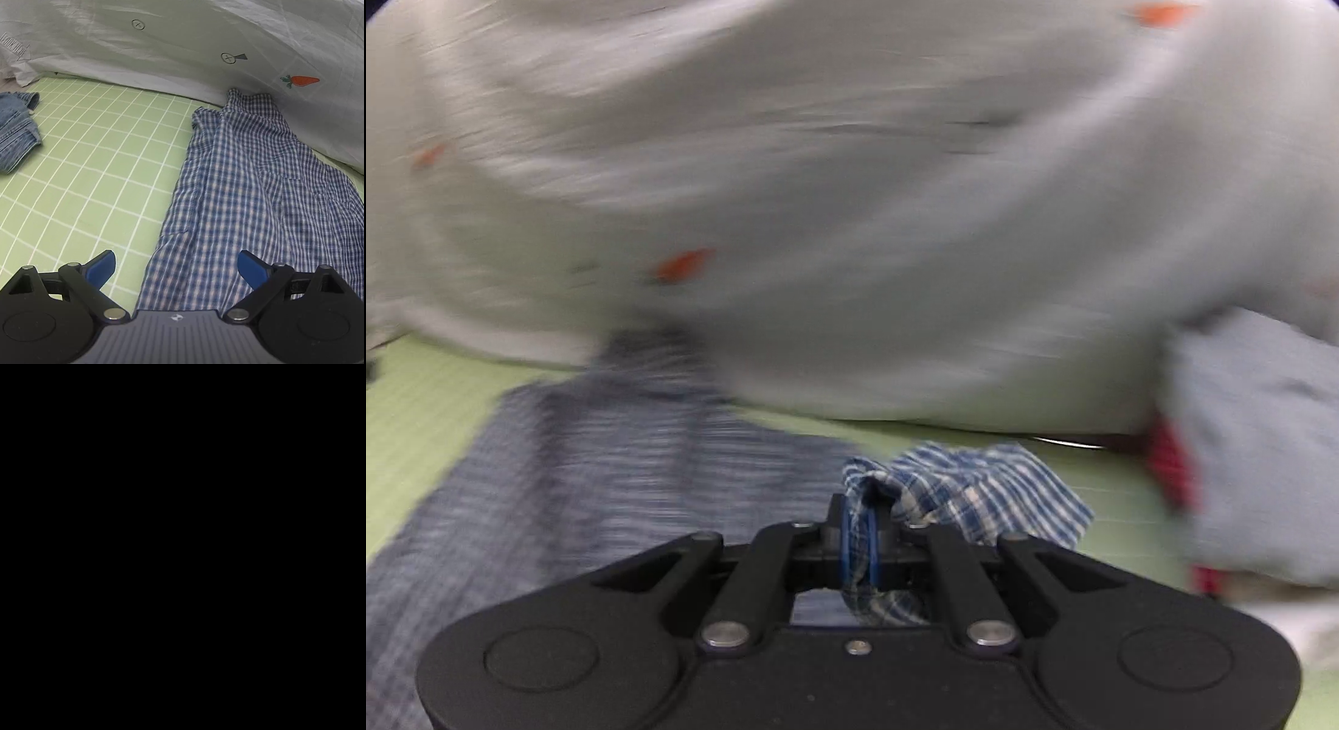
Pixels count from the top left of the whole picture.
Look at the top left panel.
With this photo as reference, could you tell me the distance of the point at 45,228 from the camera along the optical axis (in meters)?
0.224

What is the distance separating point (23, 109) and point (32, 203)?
21.3 cm

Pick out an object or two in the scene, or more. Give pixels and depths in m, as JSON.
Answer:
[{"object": "green grid mat", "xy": [86, 174], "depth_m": 0.286}]

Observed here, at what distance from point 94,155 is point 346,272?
1.490ft

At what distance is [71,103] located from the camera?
1.273 ft

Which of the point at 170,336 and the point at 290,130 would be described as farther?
the point at 290,130

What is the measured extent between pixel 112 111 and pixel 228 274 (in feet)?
1.174

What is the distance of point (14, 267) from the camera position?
183 mm

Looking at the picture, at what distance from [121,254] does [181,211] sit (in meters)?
0.090

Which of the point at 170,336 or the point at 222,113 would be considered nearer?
the point at 170,336

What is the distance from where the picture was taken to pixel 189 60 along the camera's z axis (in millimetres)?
373

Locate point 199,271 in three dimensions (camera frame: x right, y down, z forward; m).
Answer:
(0.020, 0.098, 0.209)

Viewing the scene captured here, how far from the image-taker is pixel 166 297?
19.4 cm

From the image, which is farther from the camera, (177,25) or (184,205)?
(177,25)

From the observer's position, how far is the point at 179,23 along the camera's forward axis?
0.995ft

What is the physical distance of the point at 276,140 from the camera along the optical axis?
0.366 metres

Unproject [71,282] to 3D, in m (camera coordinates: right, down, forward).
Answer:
(-0.046, 0.041, 0.069)

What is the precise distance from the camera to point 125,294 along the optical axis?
0.200 meters
